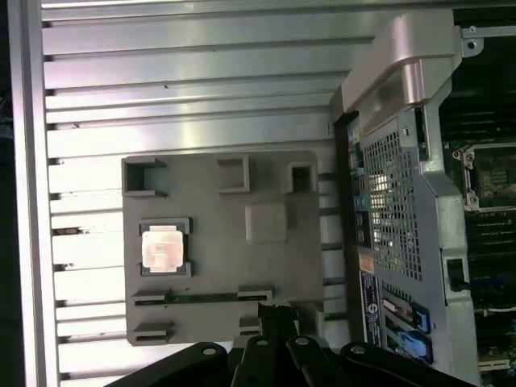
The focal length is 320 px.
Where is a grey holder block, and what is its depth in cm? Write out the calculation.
Location: (139, 185)
Opposite edges: (143, 156), (144, 197)
Span in the image = √((144 - 143)² + (197 - 156)²) = 41 px
Physical span ≈ 4.0 cm
Distance from the camera = focal length × physical span / span in the image = 320 × 4.0 / 41 = 31.2 cm
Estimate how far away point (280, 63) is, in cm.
36.8
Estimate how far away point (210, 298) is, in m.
0.346
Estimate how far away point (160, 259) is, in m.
0.335
